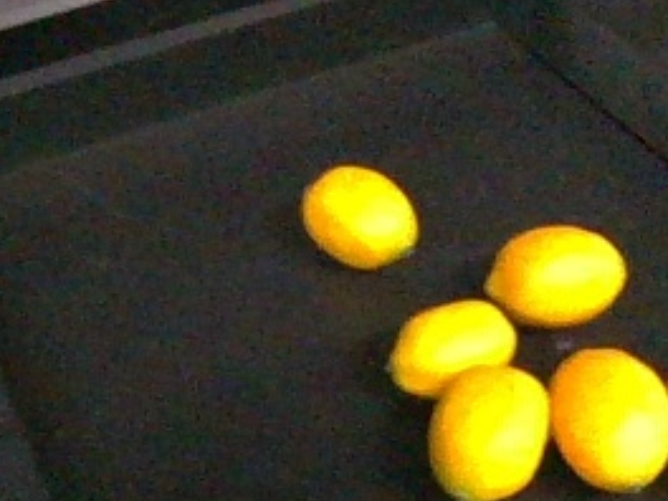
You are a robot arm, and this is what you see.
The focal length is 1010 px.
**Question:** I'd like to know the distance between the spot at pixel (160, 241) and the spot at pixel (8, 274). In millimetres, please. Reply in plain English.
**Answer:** I get 114 mm.

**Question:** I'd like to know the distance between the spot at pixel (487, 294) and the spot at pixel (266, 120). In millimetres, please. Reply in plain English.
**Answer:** I get 265 mm.

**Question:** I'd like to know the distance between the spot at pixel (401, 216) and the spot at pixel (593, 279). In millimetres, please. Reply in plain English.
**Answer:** I get 132 mm.

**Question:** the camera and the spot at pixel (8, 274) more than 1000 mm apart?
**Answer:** No

